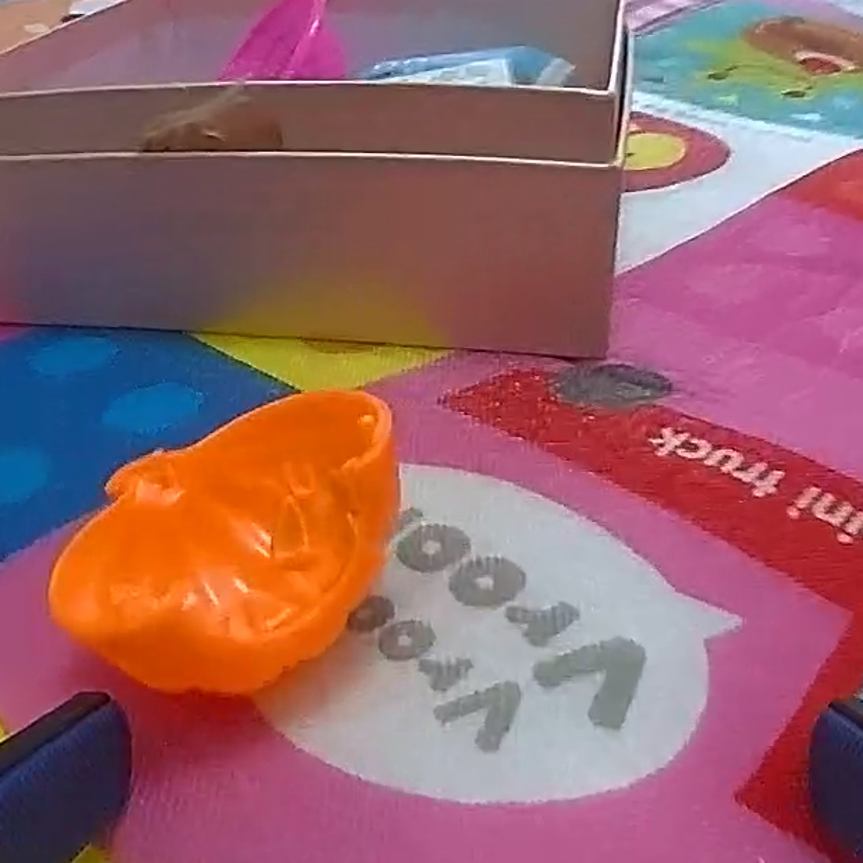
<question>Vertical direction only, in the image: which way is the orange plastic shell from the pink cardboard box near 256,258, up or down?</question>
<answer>Down</answer>
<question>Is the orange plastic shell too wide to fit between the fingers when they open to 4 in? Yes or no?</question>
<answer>No</answer>
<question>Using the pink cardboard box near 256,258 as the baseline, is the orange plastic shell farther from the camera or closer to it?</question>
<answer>Closer</answer>
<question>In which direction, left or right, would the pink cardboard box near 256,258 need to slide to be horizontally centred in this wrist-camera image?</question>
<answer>Right</answer>
